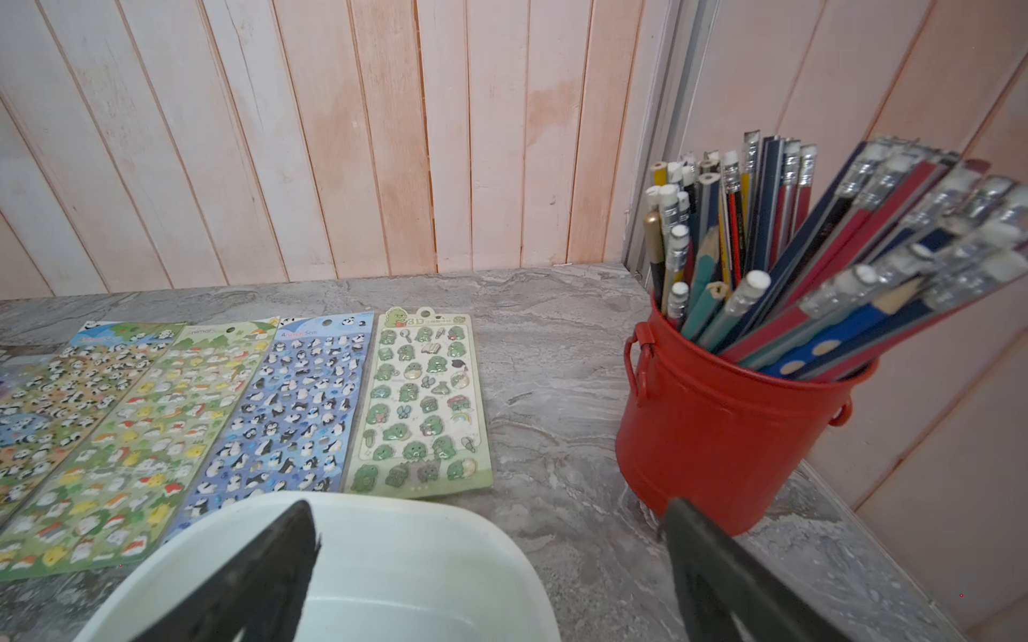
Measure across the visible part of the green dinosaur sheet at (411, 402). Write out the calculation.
Actual size ≈ 9.8 cm
Edge pixels: (363, 402), (481, 402)
Apparent size = 481 - 363 = 118 px
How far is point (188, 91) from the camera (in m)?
0.38
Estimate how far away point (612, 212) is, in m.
0.48
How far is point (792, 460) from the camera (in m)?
0.18
